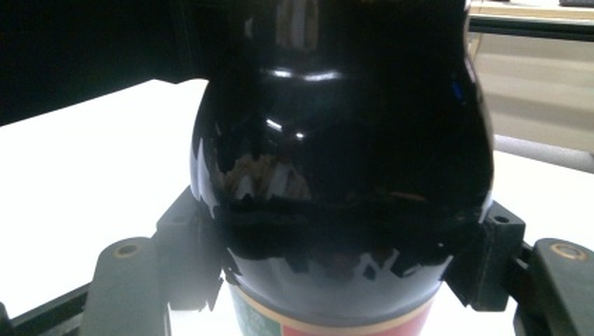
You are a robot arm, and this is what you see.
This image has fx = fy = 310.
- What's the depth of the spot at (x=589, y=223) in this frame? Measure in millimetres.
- approx. 265 millimetres
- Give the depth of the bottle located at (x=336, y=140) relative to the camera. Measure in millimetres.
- approx. 53 millimetres
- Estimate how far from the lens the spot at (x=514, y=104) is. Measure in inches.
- approx. 48.9 inches
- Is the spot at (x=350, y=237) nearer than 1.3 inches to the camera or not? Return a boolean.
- false
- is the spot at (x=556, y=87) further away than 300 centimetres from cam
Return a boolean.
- false
